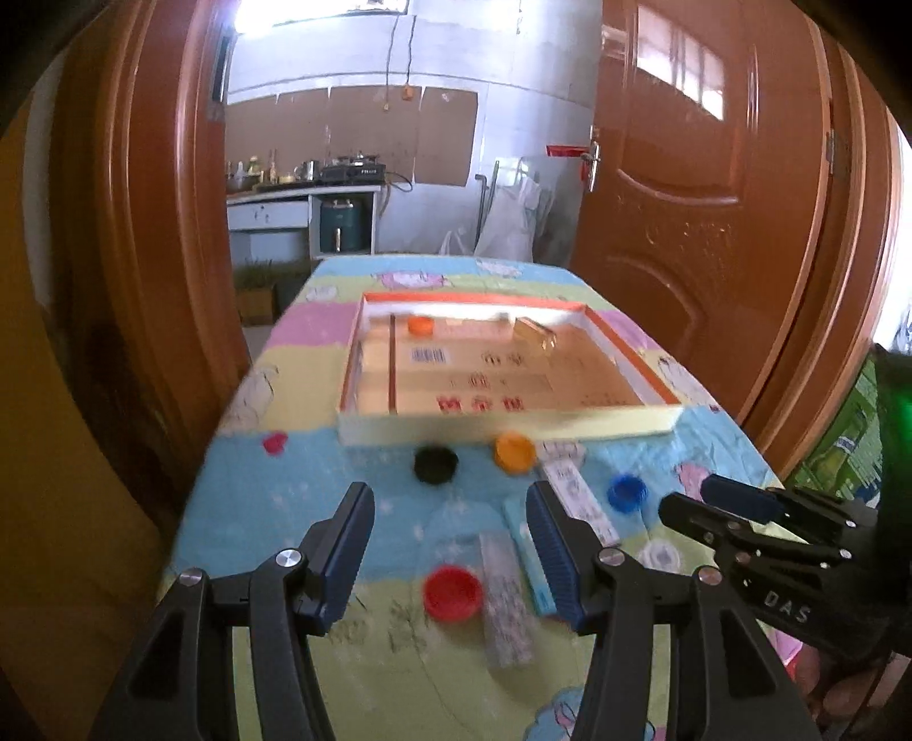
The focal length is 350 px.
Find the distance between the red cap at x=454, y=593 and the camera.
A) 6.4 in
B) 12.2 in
A

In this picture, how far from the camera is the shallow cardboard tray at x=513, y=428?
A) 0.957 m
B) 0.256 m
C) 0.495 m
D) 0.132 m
B

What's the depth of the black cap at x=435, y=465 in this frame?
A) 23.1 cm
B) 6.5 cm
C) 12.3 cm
A

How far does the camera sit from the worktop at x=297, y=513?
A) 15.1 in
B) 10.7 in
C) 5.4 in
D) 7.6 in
D

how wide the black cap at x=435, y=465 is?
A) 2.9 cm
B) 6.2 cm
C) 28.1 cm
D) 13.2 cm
A

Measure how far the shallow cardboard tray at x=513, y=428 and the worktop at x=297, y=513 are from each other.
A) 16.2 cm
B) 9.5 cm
A

